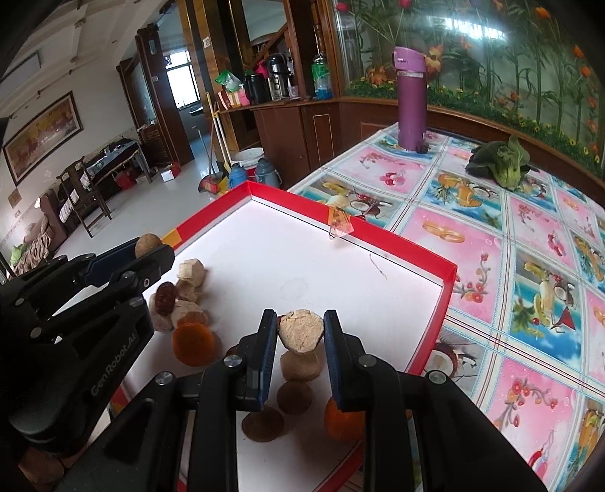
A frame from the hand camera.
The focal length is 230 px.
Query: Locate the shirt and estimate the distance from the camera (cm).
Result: Not visible.
Query: camera distance: the surface at (137, 98) less than the red-rimmed tray located at (448, 280)? Return a boolean.
Result: False
